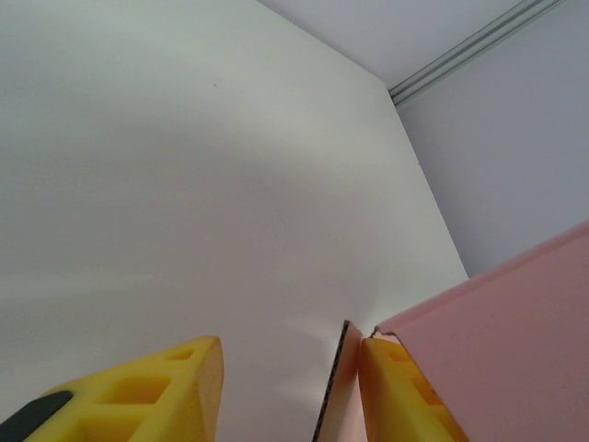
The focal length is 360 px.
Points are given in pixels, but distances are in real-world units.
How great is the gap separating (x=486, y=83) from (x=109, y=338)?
819 millimetres

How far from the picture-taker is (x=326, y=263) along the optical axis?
0.356 metres

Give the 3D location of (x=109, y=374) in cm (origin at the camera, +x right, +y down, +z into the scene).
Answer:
(-3.5, 3.0, 6.9)

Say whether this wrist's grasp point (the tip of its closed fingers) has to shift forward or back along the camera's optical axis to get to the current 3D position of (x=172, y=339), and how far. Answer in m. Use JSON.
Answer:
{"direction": "forward", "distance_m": 0.119}

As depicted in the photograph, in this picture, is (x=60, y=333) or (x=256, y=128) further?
(x=256, y=128)

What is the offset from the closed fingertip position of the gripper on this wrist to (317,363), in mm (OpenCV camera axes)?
(19, 81, 199)

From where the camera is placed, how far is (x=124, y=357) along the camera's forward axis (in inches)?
7.44

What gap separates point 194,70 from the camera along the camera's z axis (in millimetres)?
324

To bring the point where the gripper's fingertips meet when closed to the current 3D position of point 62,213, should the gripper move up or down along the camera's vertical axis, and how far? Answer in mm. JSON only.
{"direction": "up", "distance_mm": 39}

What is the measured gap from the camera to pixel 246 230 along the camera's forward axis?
0.959 ft

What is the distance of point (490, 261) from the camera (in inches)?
28.68

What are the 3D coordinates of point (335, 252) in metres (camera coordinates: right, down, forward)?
(0.046, 0.033, 0.375)

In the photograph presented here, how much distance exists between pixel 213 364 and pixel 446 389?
0.161ft

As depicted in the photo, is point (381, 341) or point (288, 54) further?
point (288, 54)

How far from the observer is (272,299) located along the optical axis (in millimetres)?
284

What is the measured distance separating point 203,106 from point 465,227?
2.100ft

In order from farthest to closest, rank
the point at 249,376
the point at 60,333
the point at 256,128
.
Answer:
the point at 256,128 → the point at 249,376 → the point at 60,333

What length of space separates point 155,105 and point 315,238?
0.186 metres

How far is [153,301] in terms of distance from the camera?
0.697ft

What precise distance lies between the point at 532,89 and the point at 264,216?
0.658 meters

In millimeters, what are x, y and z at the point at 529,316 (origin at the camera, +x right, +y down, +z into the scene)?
(44, 18, 67)

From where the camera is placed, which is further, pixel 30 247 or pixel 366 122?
pixel 366 122

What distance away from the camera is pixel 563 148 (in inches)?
25.70

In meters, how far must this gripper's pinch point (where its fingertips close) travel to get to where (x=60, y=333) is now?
0.140

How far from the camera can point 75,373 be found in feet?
0.560

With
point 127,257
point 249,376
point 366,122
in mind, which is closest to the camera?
point 127,257

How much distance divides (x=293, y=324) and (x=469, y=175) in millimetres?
625
